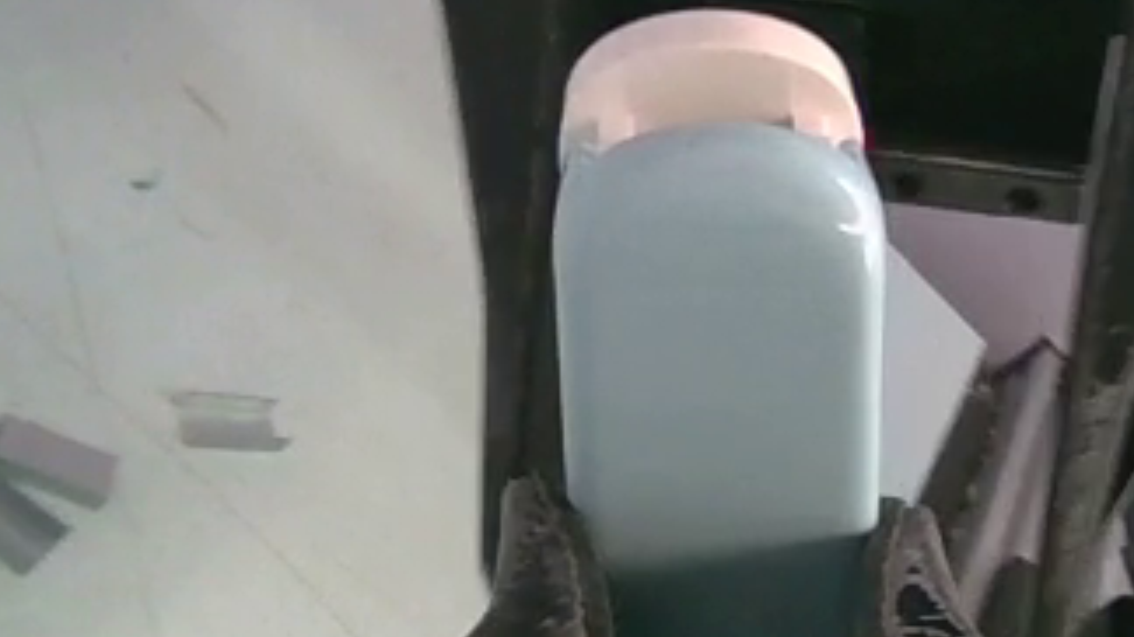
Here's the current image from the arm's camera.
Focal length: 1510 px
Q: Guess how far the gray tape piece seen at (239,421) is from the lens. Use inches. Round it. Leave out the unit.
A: 15
